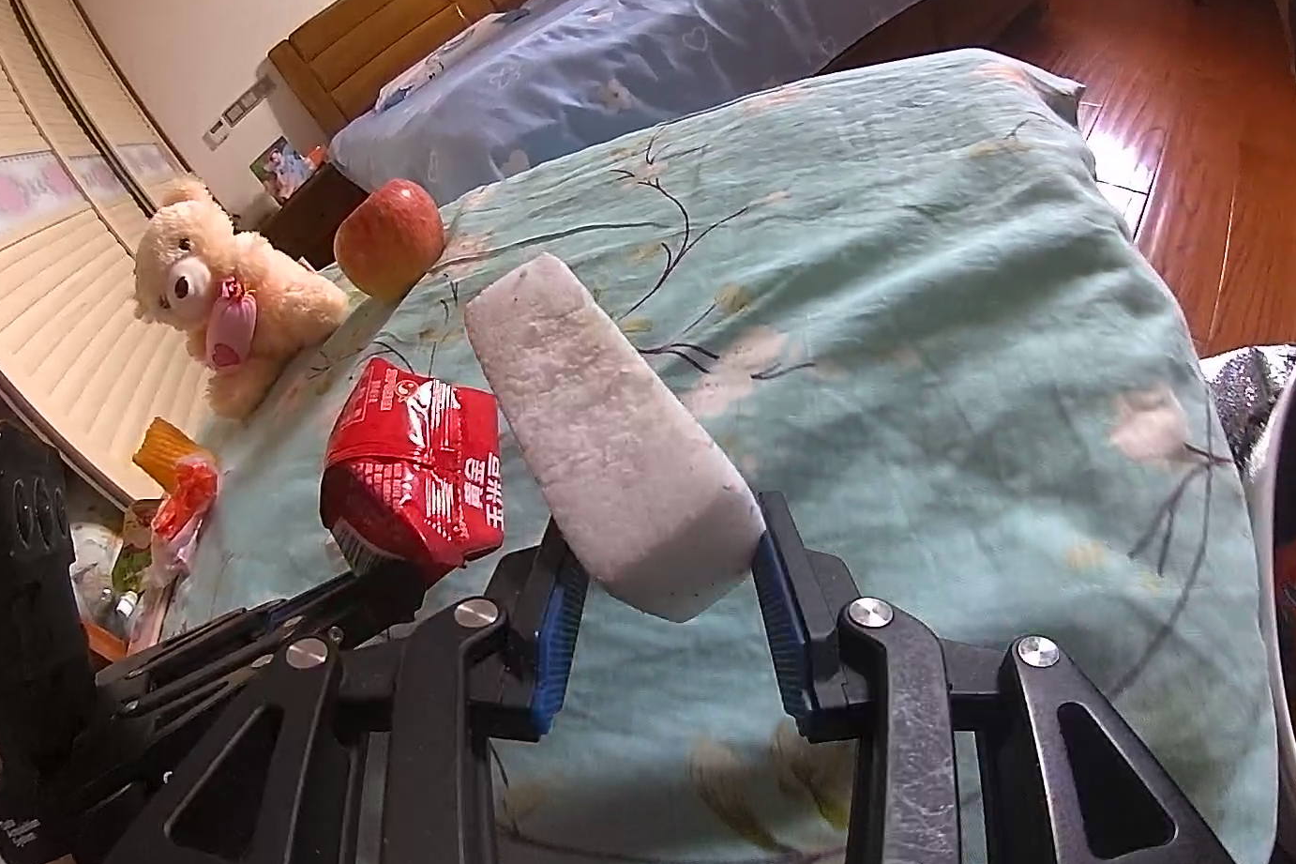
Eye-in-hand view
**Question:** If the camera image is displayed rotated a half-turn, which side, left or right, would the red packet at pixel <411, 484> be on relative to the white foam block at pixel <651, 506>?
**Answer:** right

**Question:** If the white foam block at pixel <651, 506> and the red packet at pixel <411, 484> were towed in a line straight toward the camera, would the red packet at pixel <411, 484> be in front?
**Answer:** no

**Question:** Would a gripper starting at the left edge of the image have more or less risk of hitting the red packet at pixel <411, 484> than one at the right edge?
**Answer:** more

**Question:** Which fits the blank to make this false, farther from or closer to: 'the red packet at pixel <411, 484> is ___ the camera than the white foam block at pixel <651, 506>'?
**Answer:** closer to

